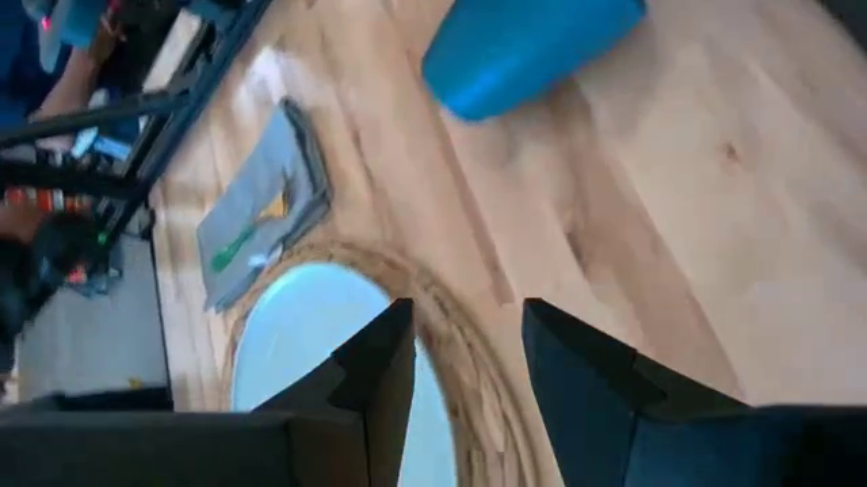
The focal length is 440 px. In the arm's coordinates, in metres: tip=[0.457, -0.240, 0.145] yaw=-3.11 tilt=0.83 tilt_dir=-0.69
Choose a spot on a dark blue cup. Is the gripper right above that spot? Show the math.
Dark blue cup: at (510, 45)
Where the gripper would land: (633, 316)
Offset right in the picture ≈ -0.032 m
Offset up in the picture ≈ 0.130 m
Picture right, in the arm's axes = (cos(yaw), sin(yaw)) = (cos(-3.11), sin(-3.11)) = (-1.000, -0.032)
Picture up, in the arm's axes = (-sin(yaw), cos(yaw)) = (0.032, -1.000)
Move = offset right · picture right + offset up · picture up = -0.032 · (-1.000, -0.032) + 0.130 · (0.032, -1.000) = (0.036, -0.129) m
Goal = tip + move = (0.457, -0.240) + (0.036, -0.129) = (0.493, -0.369) m
Distance to move = √(0.036² + (-0.129)²) = 0.134 m
Lined up (within 0.02 m)? 0.134 ≥ 0.02, so no
